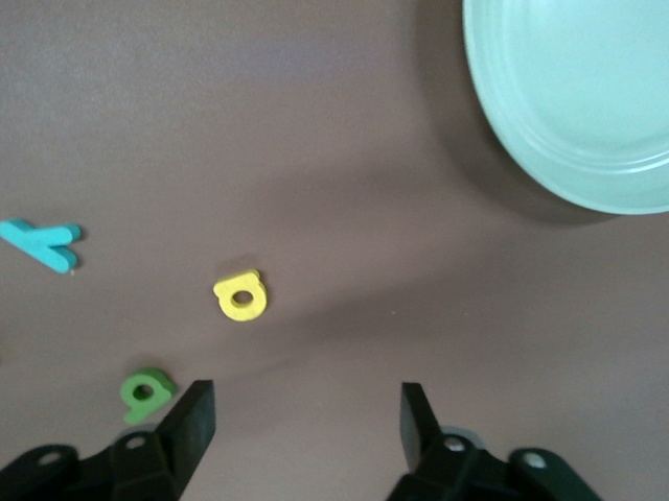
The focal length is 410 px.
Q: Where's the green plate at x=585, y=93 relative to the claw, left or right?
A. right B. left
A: A.
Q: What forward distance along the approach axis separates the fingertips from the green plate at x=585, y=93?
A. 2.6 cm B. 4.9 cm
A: B.
